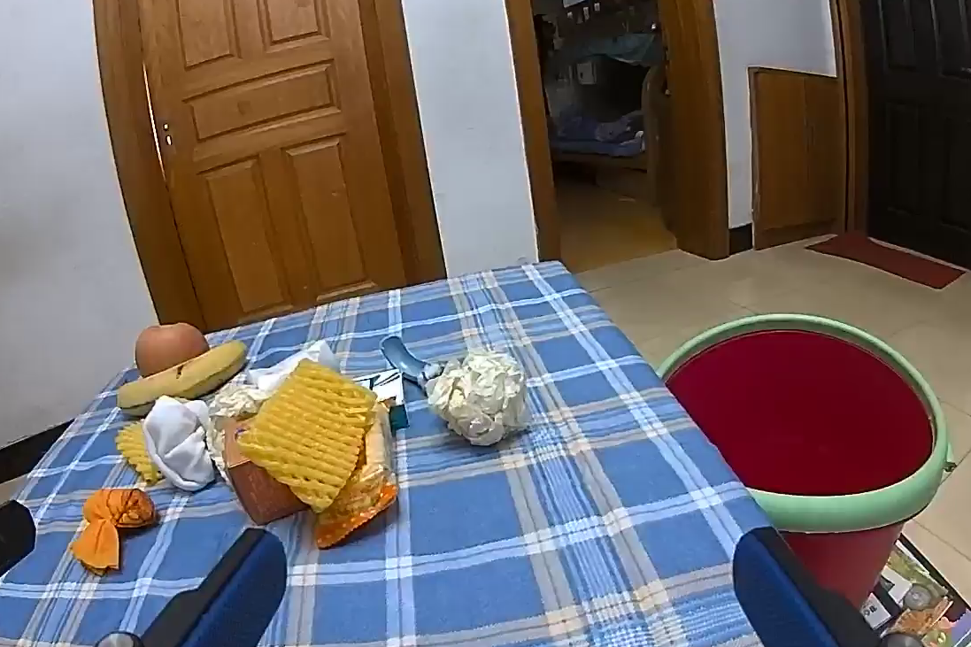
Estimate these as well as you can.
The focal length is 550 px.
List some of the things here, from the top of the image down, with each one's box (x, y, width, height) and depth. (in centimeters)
1. wooden cabinet: [751, 67, 93, 181]; 227.7 cm
2. red plastic bucket: [661, 315, 287, 290]; 44.5 cm
3. brown round fruit: [135, 322, 74, 55]; 42.9 cm
4. white crumpled tissue: [427, 351, 101, 95]; 29.8 cm
5. yellow foam fruit net: [238, 360, 138, 153]; 26.1 cm
6. brown cardboard box: [220, 418, 87, 108]; 27.2 cm
7. yellow foam fruit net: [115, 422, 47, 63]; 34.8 cm
8. orange knotted cloth: [69, 489, 88, 85]; 26.5 cm

